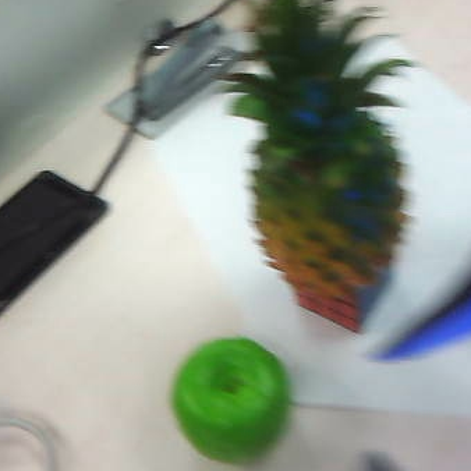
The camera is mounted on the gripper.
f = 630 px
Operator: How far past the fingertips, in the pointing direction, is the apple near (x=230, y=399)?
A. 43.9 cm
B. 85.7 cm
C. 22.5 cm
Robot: C.
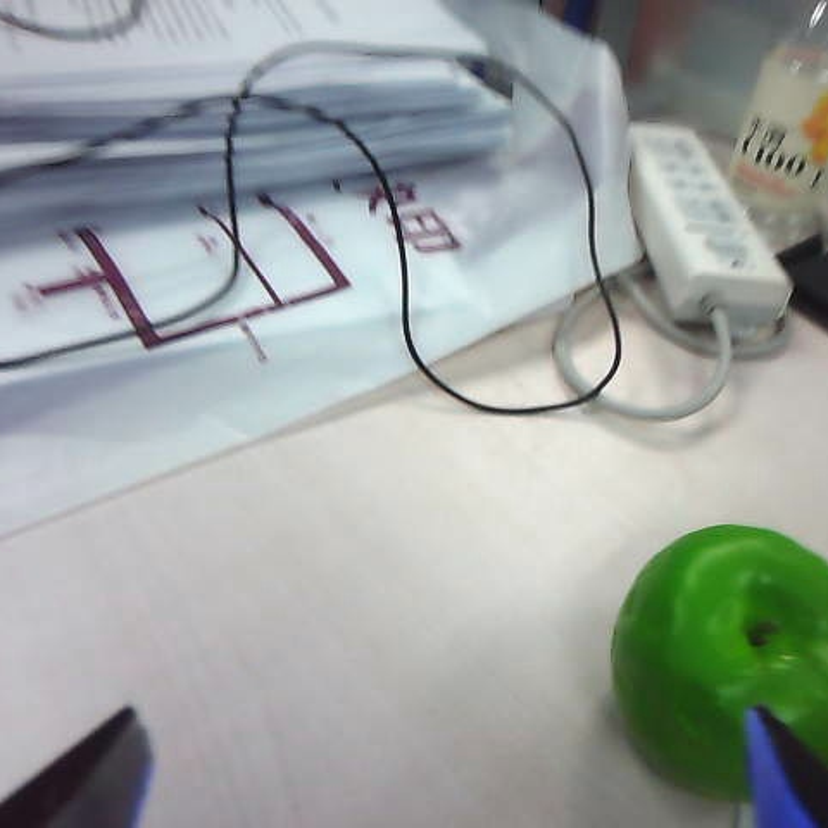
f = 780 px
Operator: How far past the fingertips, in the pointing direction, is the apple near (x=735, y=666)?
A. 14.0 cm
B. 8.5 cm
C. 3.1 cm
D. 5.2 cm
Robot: B.
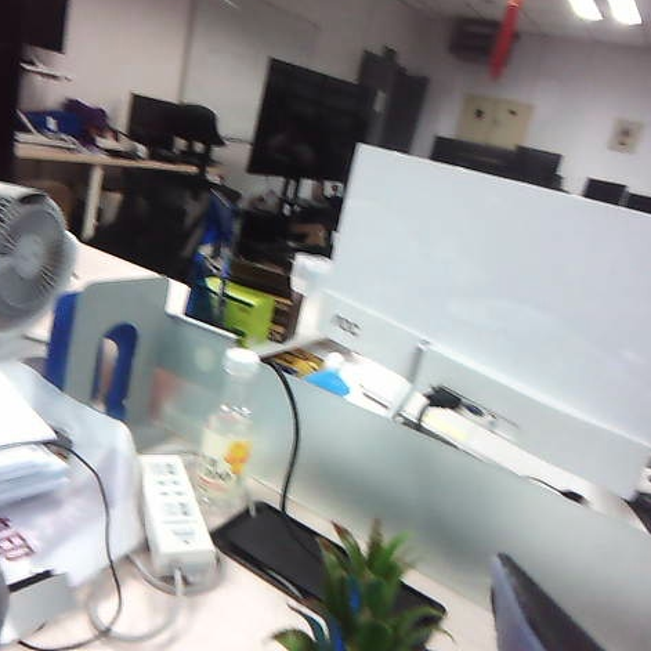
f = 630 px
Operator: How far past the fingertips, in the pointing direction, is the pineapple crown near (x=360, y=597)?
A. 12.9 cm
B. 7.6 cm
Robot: A.
